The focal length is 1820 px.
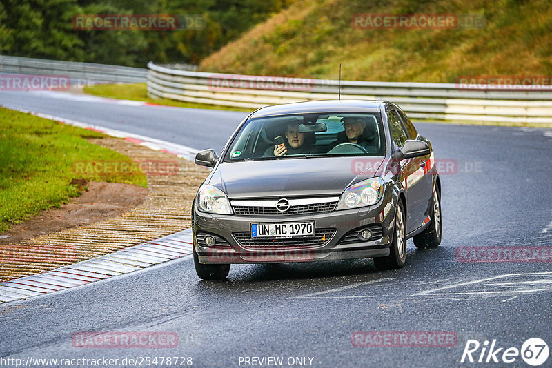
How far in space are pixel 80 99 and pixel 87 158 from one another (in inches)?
1190

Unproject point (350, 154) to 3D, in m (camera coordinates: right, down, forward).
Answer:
(0.74, -0.30, 18.11)

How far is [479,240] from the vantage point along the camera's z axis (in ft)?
67.5

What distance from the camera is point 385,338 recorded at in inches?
492

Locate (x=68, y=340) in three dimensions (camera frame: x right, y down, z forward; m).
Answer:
(-1.53, 1.16, 13.42)

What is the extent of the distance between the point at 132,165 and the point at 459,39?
40897mm

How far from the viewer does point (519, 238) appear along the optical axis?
66.9ft

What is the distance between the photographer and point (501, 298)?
1455 centimetres

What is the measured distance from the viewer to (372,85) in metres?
54.8

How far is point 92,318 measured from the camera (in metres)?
14.9

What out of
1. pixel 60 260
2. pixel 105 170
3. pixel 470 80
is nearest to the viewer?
pixel 60 260

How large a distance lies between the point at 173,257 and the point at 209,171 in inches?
477

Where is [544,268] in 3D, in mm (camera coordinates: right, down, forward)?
(2513, 790, 17016)

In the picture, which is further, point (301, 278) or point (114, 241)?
point (114, 241)

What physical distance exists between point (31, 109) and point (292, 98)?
8.82m

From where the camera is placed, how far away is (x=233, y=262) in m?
16.7

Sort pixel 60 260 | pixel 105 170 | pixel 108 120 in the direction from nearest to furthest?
pixel 60 260 < pixel 105 170 < pixel 108 120

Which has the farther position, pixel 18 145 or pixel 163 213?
pixel 18 145

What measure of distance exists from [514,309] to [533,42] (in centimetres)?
5254

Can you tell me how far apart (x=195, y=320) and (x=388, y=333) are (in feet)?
6.91

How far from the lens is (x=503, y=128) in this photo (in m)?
45.9

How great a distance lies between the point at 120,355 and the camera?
12352 mm

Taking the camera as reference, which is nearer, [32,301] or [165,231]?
[32,301]
